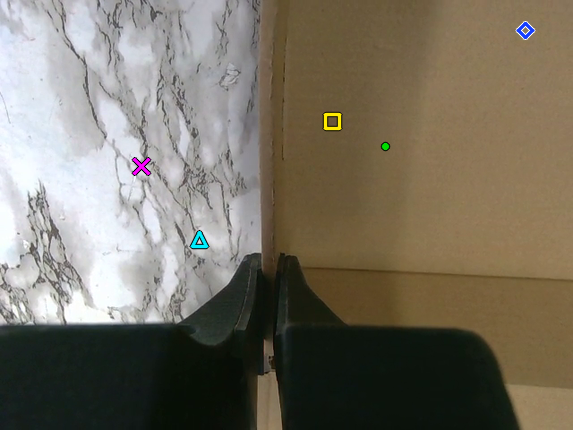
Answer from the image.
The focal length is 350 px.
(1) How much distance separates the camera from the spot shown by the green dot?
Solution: Roughly 6.5 inches.
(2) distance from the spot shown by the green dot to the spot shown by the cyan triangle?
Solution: Roughly 4.2 inches.
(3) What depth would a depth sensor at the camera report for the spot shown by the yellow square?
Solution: Roughly 6.3 inches.
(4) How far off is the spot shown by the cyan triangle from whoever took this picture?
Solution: Roughly 7.5 inches.
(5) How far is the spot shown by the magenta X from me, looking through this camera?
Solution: Roughly 7.1 inches.
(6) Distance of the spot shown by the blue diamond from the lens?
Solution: Roughly 5.7 inches.
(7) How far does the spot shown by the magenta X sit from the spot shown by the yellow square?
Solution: Roughly 3.9 inches.
